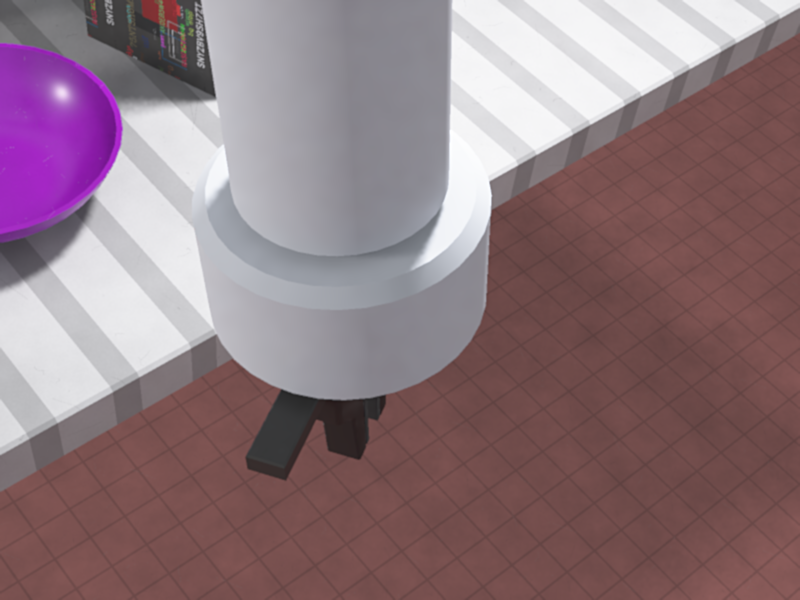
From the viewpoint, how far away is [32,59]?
0.65 m

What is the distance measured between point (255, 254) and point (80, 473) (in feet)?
4.11

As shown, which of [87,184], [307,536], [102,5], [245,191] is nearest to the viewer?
[245,191]

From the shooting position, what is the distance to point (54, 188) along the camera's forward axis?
636mm

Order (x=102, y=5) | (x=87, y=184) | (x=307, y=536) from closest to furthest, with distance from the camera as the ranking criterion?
1. (x=87, y=184)
2. (x=102, y=5)
3. (x=307, y=536)

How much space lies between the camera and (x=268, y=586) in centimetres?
140.8

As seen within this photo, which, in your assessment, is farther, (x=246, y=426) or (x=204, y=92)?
(x=246, y=426)

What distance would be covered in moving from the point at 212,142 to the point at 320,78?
43.7cm

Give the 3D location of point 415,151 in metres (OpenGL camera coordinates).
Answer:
(0.003, 0.030, -0.267)

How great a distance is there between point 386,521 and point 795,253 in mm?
720

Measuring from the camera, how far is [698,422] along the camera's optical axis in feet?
5.24

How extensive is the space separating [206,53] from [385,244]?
419 millimetres

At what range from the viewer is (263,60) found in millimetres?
244

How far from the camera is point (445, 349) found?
0.997 ft

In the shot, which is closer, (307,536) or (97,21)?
(97,21)

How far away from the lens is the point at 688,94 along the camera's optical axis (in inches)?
30.28

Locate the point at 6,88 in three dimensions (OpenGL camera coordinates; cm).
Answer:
(-19.9, 10.7, -65.8)

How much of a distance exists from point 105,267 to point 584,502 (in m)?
1.00

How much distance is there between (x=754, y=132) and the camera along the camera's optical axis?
1943mm

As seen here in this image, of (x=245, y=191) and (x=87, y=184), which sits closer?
(x=245, y=191)

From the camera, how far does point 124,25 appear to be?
2.266ft

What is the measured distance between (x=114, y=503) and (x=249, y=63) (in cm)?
127.2

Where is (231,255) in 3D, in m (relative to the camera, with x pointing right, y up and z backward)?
(-0.037, 0.010, -0.285)
